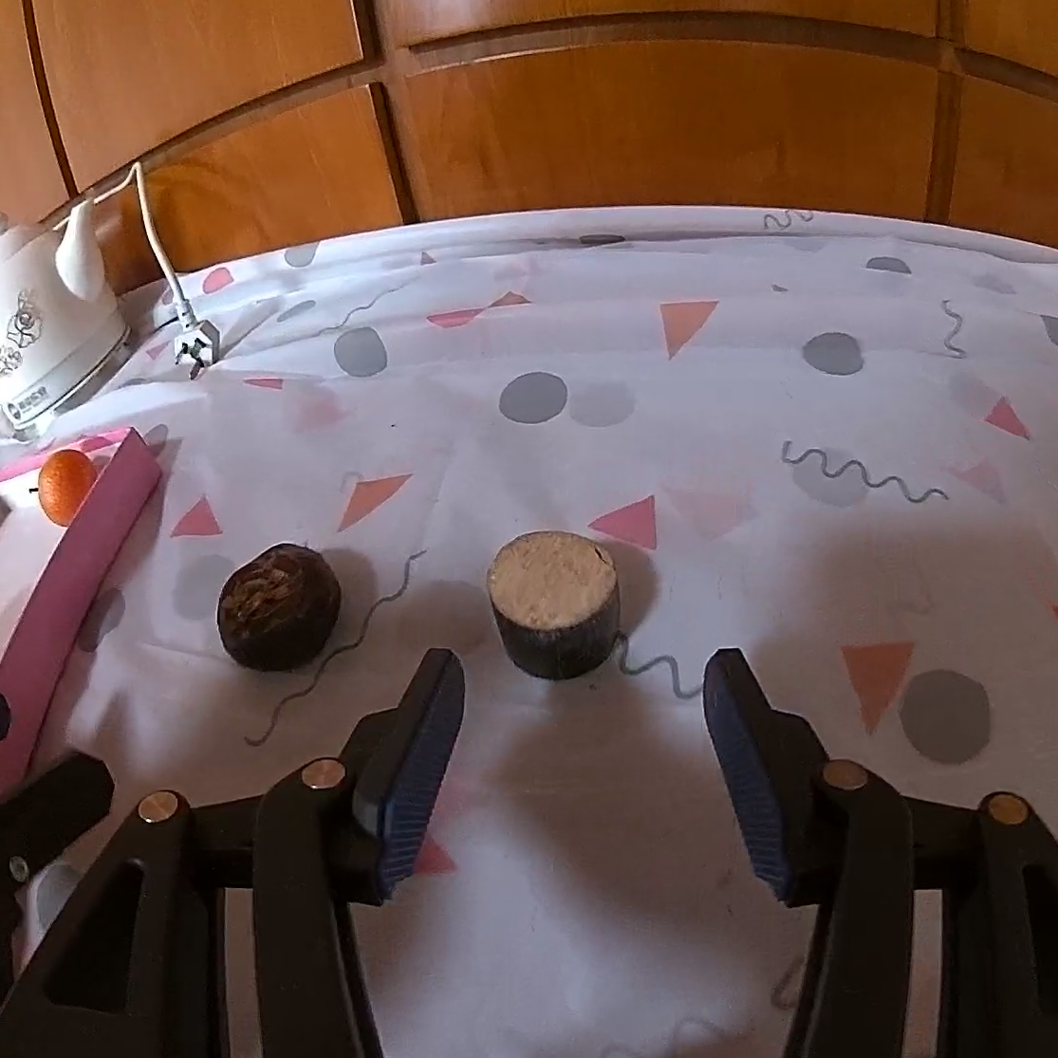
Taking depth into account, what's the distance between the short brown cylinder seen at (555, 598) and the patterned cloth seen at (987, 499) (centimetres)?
17

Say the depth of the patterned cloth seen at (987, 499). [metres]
0.19

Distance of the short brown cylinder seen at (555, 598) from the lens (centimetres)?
15

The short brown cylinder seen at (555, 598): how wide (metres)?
0.03

